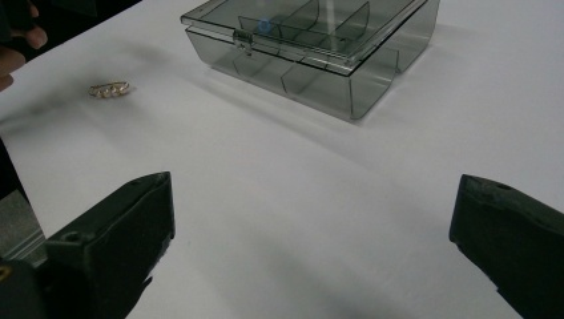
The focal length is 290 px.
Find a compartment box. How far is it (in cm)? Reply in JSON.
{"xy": [322, 56], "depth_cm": 17.8}
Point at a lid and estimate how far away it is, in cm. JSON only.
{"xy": [351, 23], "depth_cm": 25.5}
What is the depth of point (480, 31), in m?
0.24
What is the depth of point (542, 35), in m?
0.22
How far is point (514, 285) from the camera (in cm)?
6.6
